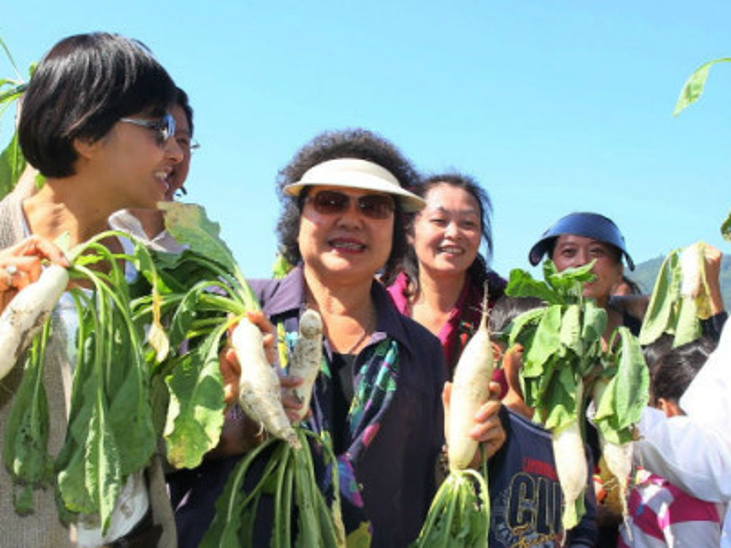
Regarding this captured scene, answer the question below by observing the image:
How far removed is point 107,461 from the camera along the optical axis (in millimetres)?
2191

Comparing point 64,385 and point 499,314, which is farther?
point 499,314

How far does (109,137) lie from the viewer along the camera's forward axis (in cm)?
253

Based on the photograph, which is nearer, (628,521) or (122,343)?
(122,343)

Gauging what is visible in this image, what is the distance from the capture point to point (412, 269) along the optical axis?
463cm

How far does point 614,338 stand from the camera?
3.40 m

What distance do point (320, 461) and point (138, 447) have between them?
965 millimetres

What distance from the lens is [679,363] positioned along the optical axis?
4.17 m

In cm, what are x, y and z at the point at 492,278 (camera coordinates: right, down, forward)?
(62, 2, 455)

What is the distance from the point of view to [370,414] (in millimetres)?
3258

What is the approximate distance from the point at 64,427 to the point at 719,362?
2.37m

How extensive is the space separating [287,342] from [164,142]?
2.75 feet

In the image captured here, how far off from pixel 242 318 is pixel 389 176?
46.1 inches

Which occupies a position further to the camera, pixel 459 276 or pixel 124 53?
pixel 459 276

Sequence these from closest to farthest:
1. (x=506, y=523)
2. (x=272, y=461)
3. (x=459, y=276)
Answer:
1. (x=272, y=461)
2. (x=506, y=523)
3. (x=459, y=276)

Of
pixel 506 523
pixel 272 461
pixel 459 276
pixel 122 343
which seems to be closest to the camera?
pixel 122 343

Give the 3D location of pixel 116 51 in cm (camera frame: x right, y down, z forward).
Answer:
(-69, -62, 258)

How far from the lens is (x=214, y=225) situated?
284 centimetres

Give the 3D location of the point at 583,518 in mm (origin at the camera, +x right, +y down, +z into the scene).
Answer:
(901, 1013, 3843)

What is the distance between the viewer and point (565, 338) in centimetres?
316

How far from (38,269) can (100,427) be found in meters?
0.41

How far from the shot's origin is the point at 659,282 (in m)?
4.08

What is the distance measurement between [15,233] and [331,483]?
130cm
